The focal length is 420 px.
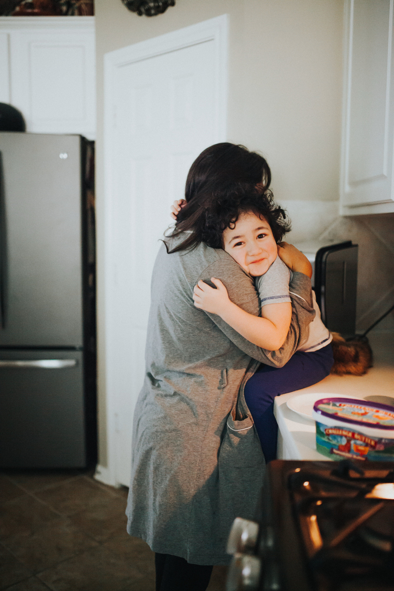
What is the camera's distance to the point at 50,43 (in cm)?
218

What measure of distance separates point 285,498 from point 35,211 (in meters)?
2.02

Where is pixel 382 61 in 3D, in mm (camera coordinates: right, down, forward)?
(578, -728, 1310)

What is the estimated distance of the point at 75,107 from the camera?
2.21m

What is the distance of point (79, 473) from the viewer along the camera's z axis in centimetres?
242

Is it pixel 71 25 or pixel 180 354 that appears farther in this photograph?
pixel 71 25

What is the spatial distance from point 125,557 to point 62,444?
30.5 inches

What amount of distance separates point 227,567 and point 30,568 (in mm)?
798

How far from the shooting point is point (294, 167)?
1.77 metres

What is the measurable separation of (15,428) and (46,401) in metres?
0.24

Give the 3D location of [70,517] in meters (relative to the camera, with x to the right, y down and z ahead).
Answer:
(-0.60, 1.06, 2.01)

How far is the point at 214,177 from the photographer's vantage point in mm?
1072

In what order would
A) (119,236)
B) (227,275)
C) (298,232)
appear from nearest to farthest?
(227,275)
(298,232)
(119,236)

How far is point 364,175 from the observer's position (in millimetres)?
1460

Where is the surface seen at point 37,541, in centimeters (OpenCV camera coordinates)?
(-70, 108, 183)

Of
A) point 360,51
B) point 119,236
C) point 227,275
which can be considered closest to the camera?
point 227,275

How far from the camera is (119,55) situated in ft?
6.63

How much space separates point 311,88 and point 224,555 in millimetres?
1676

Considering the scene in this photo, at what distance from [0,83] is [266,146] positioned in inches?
58.9

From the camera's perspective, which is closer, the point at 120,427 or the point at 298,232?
the point at 298,232

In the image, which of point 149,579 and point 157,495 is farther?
point 149,579

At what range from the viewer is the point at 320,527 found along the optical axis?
0.51m

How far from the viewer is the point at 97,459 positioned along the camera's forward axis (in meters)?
2.54
